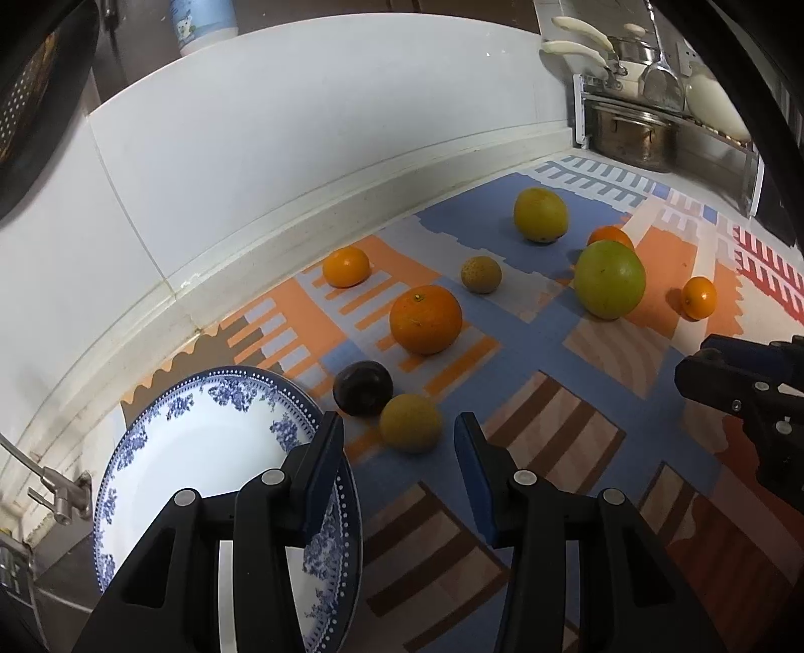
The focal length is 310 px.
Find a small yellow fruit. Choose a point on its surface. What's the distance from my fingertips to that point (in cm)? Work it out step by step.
Where the fingertips would meet: at (397, 421), depth ≈ 13.1 cm
Small yellow fruit: at (408, 418), depth ≈ 12.8 cm
Forward = object depth - fingertip depth = 12.8 - 13.1 = -0.3 cm
Right of the fingertips ≈ 0.5 cm
Down from the fingertips ≈ -0.2 cm
Total distance = sqrt(forward^2 + right^2 + down^2) = sqrt((-0.3)^2 + 0.5^2 + (-0.2)^2) = 0.6 cm
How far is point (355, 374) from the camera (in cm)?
15.1
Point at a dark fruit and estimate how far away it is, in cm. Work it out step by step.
Position in the image: (364, 386)
Edges: (332, 388), (393, 388)
Span in pixels = 393 - 332 = 61 px
True span ≈ 3.0 cm
Distance from the camera = focal length * true span / span in pixels = 310 * 3.0 / 61 = 15.2 cm
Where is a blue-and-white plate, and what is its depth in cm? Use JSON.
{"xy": [227, 425], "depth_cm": 16.4}
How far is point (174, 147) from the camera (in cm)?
16.6
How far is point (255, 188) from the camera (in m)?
0.23
